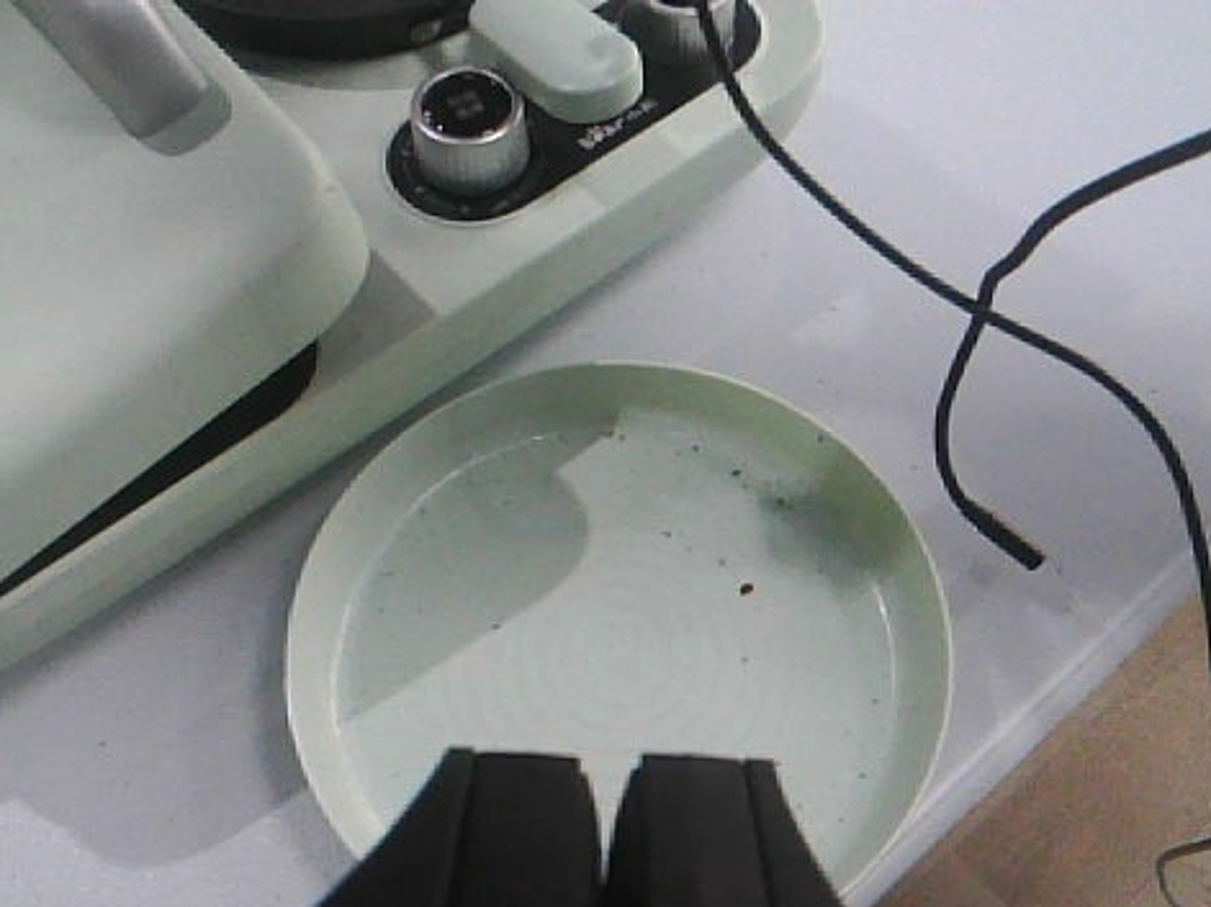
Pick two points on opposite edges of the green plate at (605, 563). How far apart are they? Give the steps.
Real span ≈ 18.5 cm
Edges: (297, 595), (948, 643)
Apparent span = √((948 − 297)² + (643 − 595)²) = 653 px
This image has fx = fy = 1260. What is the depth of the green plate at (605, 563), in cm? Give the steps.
Distance from the camera = focal length × real span ÷ apparent span = 1260 × 18.5 ÷ 653 = 35.7 cm
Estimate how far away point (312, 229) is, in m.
0.304
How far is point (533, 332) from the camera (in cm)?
42.2
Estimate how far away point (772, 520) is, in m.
0.386
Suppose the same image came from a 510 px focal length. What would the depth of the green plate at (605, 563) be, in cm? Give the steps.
Distance from the camera = focal length × real span ÷ apparent span = 510 × 18.5 ÷ 653 = 14.4 cm
